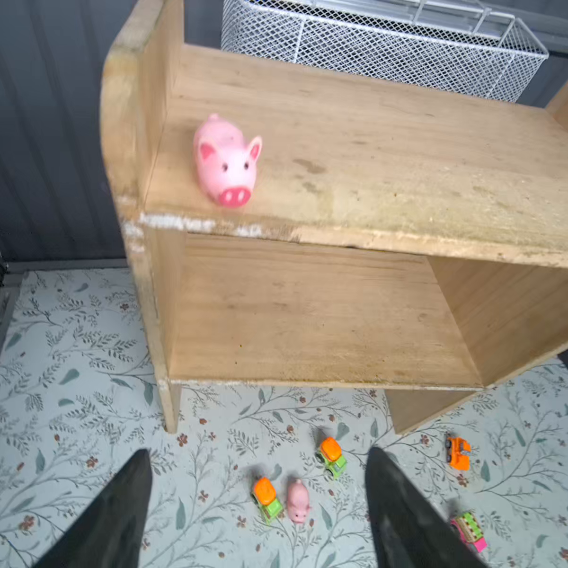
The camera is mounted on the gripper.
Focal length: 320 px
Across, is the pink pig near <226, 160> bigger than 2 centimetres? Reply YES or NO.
YES
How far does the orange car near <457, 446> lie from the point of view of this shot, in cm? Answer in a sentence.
The camera is 53.6 centimetres from the orange car near <457, 446>.
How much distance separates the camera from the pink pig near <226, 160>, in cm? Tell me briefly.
About 15.3 centimetres.
